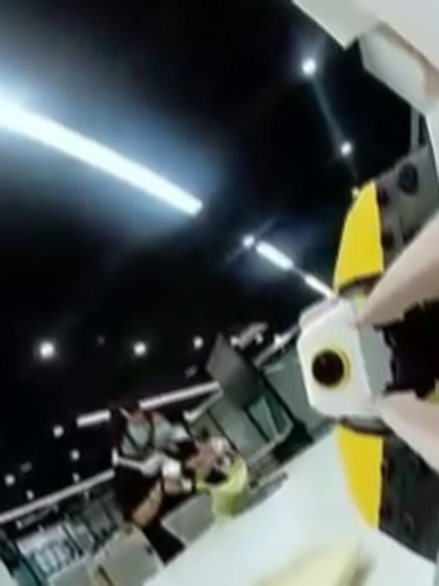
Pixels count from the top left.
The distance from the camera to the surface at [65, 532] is 4.3 m.
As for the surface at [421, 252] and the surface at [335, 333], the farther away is the surface at [335, 333].
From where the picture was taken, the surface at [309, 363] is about 0.3 m away.
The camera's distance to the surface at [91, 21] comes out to 1.8 m.
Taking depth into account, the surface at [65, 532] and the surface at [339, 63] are 5.9 m apart.
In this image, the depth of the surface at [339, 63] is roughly 3.3 m.
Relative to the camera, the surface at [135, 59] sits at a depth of 2.2 m.
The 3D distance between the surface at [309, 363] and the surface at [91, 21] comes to 2.3 m.
